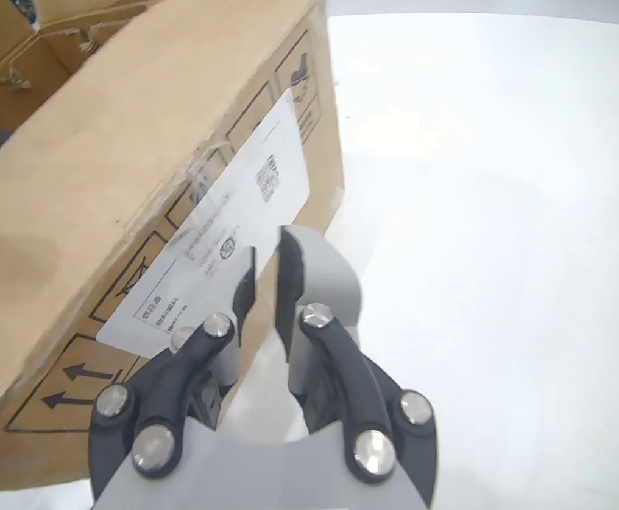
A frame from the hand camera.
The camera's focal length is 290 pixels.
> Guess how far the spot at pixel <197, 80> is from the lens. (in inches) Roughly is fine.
Maybe 4 in.
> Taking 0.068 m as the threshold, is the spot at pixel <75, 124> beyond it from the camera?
Yes
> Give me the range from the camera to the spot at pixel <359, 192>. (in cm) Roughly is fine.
About 27 cm from the camera.
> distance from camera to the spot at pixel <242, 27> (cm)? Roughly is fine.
About 13 cm.
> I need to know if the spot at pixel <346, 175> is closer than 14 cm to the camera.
No
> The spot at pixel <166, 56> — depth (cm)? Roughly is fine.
13 cm from the camera.
